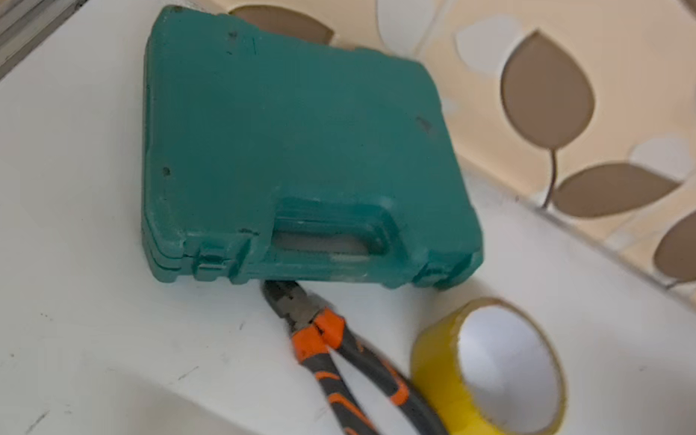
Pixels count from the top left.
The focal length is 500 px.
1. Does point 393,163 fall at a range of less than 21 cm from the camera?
no
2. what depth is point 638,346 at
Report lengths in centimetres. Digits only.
46.6
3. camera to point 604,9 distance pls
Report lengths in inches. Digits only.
17.2
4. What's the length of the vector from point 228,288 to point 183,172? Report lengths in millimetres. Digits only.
80
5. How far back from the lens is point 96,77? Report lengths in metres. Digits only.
0.362
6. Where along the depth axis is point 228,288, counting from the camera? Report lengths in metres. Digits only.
0.321
